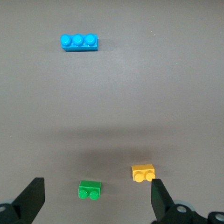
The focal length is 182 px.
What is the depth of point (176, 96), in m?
0.524
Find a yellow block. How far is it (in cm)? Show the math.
Position in the image: (142, 173)
Edge pixels: (131, 174), (154, 172)
Size in the image = sqrt((154 - 131)^2 + (174 - 172)^2) = 23 px
Real size: about 6.5 cm
Distance = focal length * real size / size in the image = 182 * 6.5 / 23 = 51.4 cm
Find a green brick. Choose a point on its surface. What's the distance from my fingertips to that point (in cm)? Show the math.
Where the fingertips would meet: at (98, 182), depth: about 16.4 cm
Green brick: at (89, 190), depth: about 51.6 cm
Forward = object depth - fingertip depth = 51.6 - 16.4 = 35.2 cm
Right of the fingertips: about -4.8 cm
Down from the fingertips: about 15.6 cm
Straight-line distance = sqrt(forward^2 + right^2 + down^2) = sqrt(35.2^2 + (-4.8)^2 + 15.6^2) = 38.8 cm
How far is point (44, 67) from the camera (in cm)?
51.4
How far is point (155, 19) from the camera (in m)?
0.498
